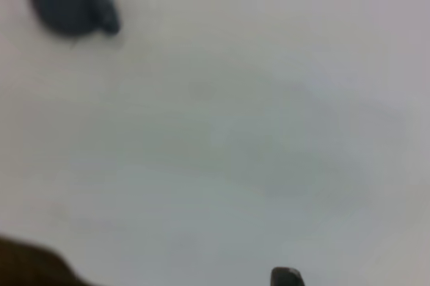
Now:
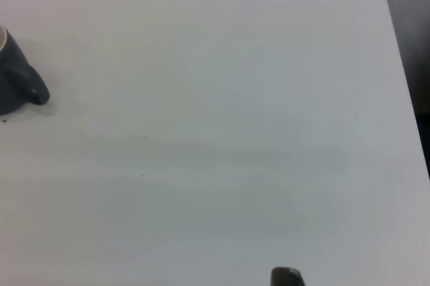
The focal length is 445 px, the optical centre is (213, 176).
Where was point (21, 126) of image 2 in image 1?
[89, 51]
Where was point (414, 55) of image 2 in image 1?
out of view
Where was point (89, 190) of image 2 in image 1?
[144, 127]
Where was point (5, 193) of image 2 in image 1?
[66, 115]
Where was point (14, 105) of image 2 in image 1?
[86, 29]
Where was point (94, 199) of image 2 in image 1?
[147, 137]
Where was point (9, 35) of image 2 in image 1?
out of view
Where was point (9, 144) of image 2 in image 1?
[76, 67]
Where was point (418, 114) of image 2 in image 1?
out of view
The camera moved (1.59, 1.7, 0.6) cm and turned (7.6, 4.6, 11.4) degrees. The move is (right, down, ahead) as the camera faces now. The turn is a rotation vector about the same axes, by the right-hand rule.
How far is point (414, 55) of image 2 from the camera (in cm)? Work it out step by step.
In image 1: out of view, so can't triangulate
Estimated depth ≈ 93.0 cm
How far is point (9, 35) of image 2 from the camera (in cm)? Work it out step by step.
In image 1: out of view, so can't triangulate
Estimated depth ≈ 50.4 cm
